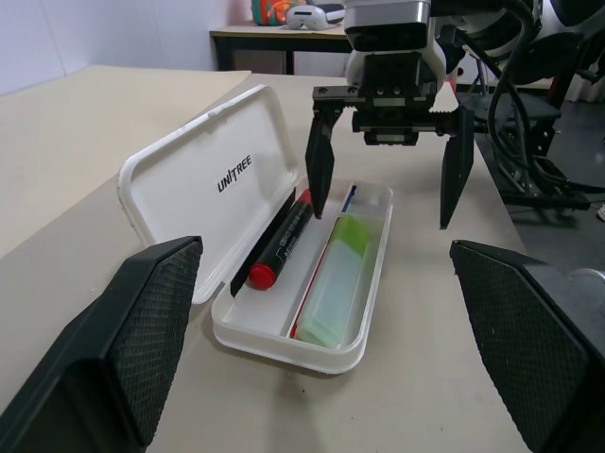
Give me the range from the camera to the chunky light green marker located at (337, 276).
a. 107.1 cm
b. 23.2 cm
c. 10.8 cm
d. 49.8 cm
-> b
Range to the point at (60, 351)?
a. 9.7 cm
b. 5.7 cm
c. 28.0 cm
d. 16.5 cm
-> b
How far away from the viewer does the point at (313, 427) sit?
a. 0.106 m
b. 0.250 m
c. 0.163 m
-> c
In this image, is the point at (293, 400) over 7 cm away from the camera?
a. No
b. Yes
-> b
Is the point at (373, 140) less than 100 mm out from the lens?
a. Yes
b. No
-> b
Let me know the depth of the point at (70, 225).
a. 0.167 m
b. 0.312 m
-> b
